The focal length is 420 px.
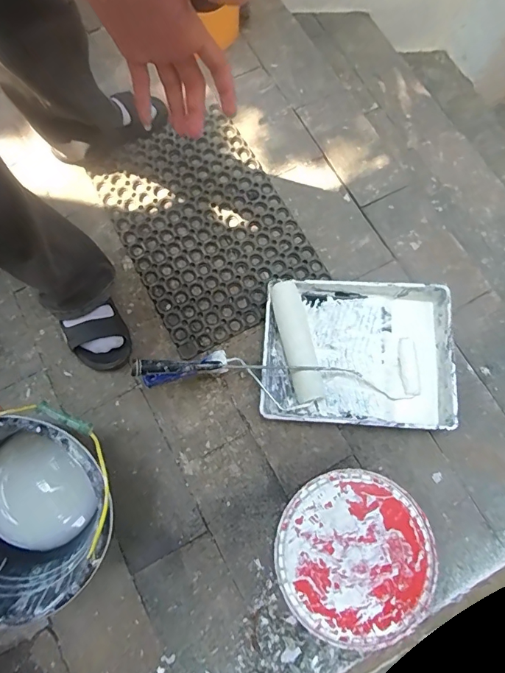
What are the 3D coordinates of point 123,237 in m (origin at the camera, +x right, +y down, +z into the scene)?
(-0.282, -0.216, 0.924)

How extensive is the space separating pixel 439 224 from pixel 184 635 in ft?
3.210

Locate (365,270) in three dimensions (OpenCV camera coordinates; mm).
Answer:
(246, -143, 919)

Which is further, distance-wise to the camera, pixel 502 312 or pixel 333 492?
pixel 502 312

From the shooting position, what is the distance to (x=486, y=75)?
57.77 inches

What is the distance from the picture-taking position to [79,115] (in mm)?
816

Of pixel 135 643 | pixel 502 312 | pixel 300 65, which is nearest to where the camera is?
pixel 135 643

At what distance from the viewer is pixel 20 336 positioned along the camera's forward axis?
2.842ft

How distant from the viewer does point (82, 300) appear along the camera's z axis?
2.454 feet

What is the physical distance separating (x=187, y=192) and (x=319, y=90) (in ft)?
1.432

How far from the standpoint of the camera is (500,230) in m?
1.120

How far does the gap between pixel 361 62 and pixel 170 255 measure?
35.17 inches

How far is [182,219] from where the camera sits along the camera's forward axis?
94.0 cm

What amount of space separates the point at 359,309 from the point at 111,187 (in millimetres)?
614

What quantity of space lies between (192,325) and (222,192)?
1.052 feet

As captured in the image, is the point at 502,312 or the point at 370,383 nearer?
the point at 370,383

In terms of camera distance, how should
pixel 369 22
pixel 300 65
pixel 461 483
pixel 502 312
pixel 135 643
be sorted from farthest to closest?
pixel 369 22 → pixel 300 65 → pixel 502 312 → pixel 461 483 → pixel 135 643

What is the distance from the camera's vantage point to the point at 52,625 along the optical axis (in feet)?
2.384

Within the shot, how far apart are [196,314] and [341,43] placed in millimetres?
995

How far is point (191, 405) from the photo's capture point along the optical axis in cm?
83.1

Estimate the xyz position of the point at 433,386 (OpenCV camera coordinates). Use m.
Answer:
(0.357, 0.099, 0.833)

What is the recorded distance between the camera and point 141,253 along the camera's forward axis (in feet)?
3.007

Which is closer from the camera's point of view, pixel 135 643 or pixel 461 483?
pixel 135 643
